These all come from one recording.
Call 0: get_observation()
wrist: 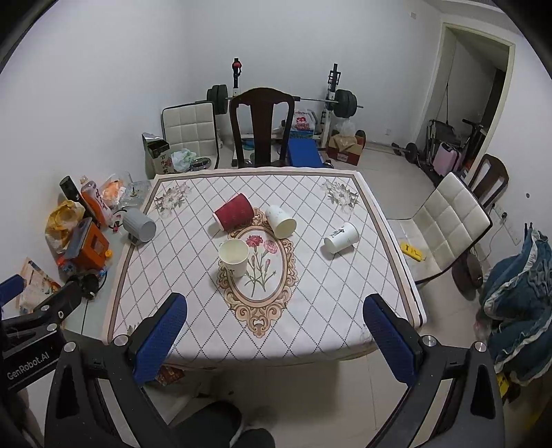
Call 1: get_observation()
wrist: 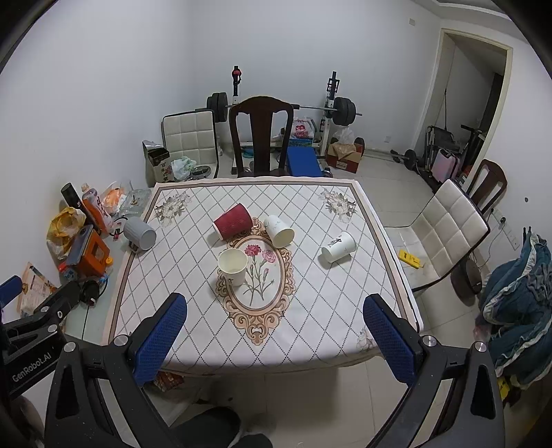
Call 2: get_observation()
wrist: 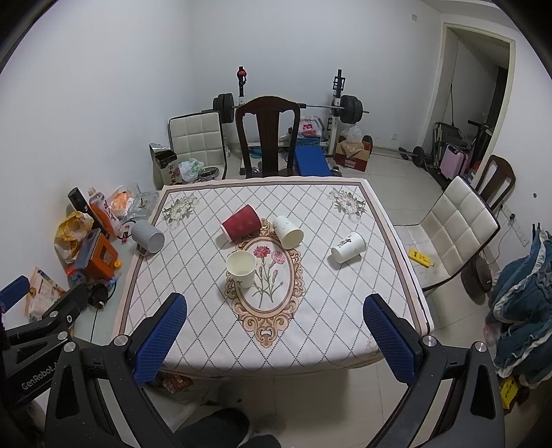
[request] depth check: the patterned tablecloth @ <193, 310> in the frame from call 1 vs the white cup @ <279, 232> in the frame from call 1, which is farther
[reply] white cup
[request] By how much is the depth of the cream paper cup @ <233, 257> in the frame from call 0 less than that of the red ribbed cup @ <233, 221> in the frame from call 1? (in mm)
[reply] 129
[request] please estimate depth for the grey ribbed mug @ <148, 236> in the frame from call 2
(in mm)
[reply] 574
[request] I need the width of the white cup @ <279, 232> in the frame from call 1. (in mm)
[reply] 64
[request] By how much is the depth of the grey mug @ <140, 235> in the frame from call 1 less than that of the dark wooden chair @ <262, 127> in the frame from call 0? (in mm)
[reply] 718
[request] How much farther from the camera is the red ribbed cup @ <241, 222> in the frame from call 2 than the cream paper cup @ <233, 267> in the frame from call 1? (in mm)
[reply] 115
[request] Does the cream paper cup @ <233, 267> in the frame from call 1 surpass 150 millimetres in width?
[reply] no
